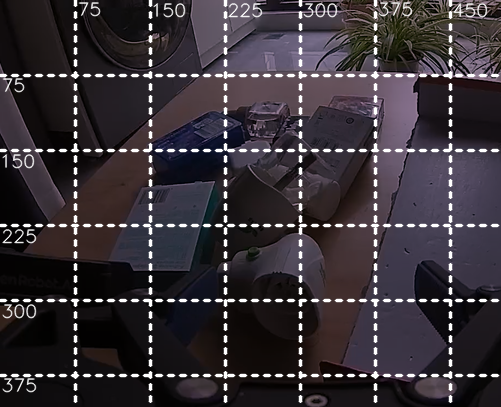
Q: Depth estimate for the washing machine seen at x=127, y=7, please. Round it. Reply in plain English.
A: The washing machine seen at x=127, y=7 appears at a camera distance of 1.12m.
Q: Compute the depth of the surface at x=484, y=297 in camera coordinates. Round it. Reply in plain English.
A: The depth of the surface at x=484, y=297 is 0.09m.
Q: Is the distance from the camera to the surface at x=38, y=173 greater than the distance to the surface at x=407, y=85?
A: Yep.
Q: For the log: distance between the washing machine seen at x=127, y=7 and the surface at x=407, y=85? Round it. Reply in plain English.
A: The straight-line distance between the washing machine seen at x=127, y=7 and the surface at x=407, y=85 is 0.99m.
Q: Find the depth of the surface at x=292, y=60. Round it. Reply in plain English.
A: Looking through the camera, the surface at x=292, y=60 is about 1.61m away.
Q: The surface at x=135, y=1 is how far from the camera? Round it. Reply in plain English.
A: Relative to the camera, the surface at x=135, y=1 sits at a depth of 1.14m.
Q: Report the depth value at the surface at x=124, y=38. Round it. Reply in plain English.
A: From where the picture was taken, the surface at x=124, y=38 is about 1.13m away.
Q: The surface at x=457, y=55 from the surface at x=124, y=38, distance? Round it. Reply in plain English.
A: Going straight from the surface at x=457, y=55 to the surface at x=124, y=38 covers 1.05m.
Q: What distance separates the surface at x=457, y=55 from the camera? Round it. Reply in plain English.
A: Measured from the camera, the surface at x=457, y=55 is 1.12m away.
